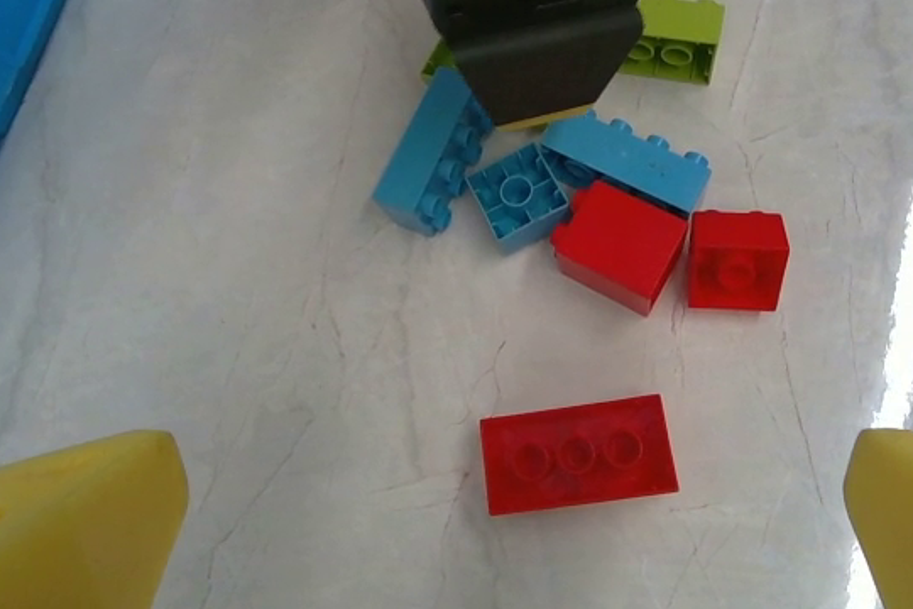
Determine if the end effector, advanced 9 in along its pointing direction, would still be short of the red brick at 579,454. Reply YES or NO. NO
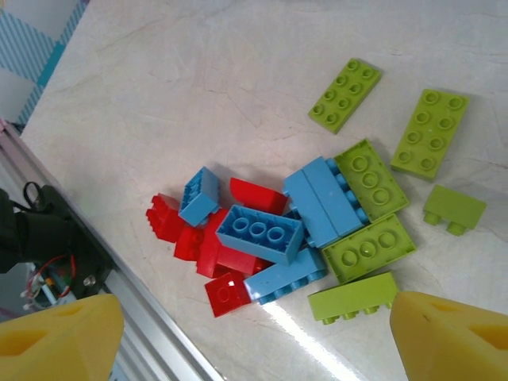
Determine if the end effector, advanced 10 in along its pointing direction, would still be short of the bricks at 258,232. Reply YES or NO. NO
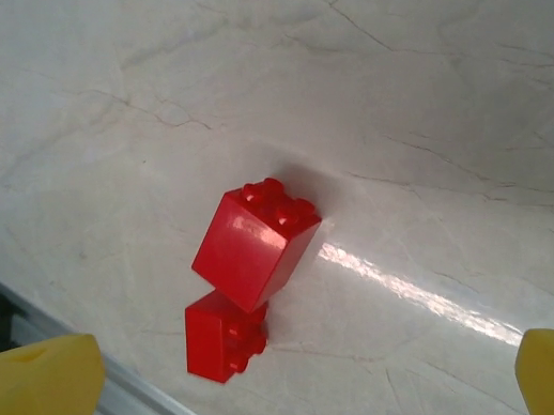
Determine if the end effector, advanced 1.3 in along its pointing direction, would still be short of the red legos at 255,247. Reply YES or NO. YES
